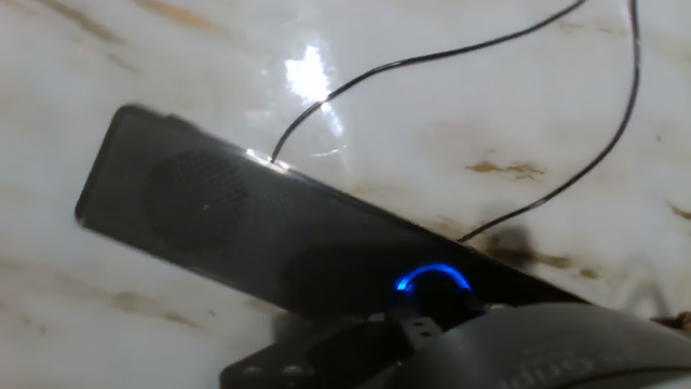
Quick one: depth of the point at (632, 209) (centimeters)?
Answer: 29.0 cm
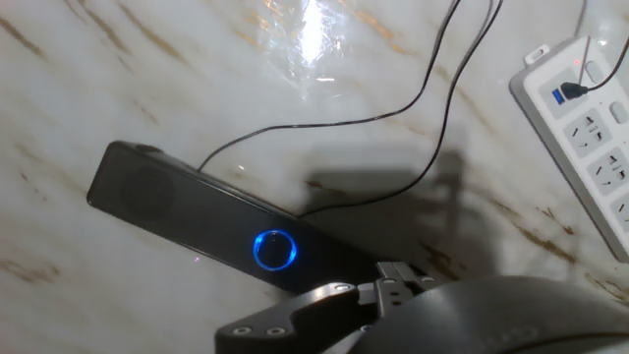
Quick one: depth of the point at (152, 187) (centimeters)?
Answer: 36.8 cm
